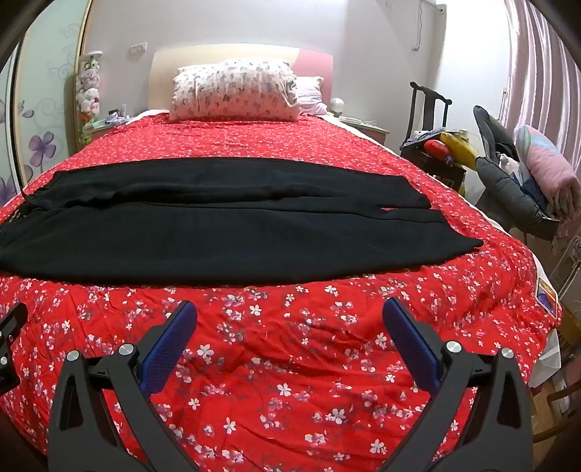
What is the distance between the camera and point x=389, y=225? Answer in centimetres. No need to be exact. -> 30
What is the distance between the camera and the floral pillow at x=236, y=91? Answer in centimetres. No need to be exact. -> 91
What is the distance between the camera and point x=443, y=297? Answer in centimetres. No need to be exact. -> 18
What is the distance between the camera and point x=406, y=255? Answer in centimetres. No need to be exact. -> 23
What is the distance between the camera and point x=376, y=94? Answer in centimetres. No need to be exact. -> 168
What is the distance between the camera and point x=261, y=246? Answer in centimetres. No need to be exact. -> 22
